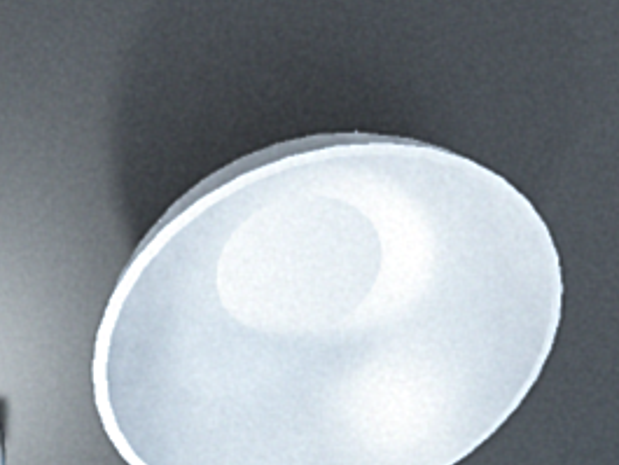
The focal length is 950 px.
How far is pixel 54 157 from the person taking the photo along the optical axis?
0.937 ft

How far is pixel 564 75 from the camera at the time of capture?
315 mm

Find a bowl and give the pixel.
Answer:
(325, 325)

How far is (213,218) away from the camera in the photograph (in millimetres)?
304

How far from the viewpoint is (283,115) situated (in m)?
0.297

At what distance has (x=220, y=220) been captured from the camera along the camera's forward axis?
1.004ft
